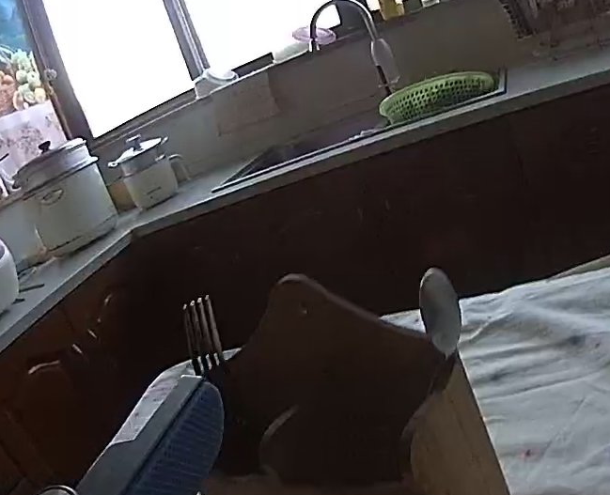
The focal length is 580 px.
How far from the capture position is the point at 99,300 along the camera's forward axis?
1.45 m

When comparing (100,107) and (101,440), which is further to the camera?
(100,107)

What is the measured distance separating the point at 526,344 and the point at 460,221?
0.87 metres

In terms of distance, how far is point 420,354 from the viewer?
254mm

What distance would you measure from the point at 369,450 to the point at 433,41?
5.193 ft

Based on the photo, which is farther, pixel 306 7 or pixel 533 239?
pixel 306 7

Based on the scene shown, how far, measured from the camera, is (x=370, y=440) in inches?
10.13

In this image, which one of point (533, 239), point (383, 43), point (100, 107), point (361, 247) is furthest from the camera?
point (100, 107)

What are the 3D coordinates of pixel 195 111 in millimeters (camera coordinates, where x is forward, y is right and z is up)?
(2023, -406, 477)

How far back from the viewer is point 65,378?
1285 millimetres

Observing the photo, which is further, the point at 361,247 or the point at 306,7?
the point at 306,7

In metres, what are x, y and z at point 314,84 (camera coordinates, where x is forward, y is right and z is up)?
(1.810, 0.020, 0.519)

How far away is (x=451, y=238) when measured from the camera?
1.32 metres

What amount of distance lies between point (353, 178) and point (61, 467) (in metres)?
0.96

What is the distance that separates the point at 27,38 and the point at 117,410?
1.73m

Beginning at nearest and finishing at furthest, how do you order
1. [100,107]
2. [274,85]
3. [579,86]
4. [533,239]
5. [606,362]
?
[606,362], [579,86], [533,239], [274,85], [100,107]

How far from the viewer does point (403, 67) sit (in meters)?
1.68

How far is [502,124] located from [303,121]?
0.84m

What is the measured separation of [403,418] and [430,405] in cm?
4.0

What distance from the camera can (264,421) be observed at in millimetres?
307

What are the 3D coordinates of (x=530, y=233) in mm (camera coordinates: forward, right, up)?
(1247, 509, 30)

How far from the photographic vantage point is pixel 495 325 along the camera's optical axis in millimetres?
486

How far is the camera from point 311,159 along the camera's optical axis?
1375 millimetres
